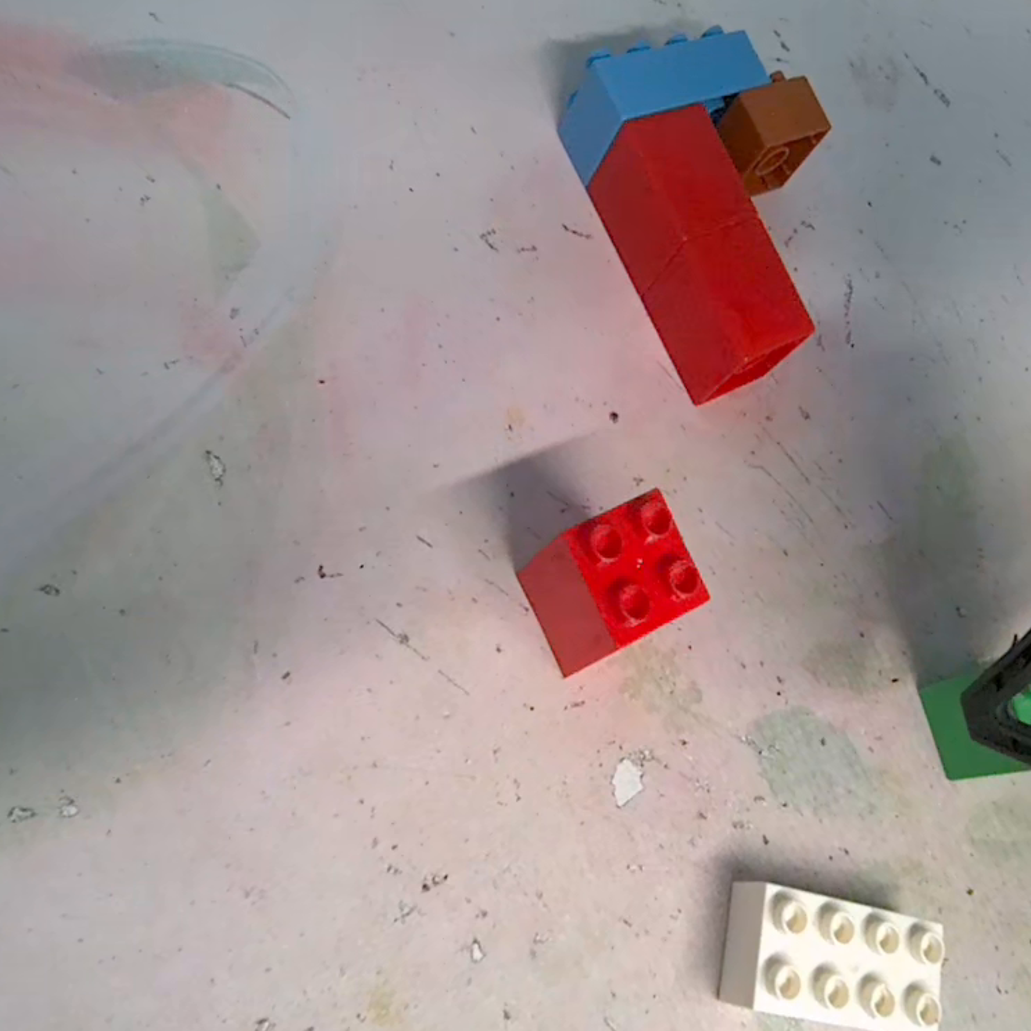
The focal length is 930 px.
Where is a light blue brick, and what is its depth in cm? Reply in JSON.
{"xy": [643, 79], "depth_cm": 28.5}
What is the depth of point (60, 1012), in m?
0.202
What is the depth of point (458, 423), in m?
0.269
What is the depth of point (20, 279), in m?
0.229
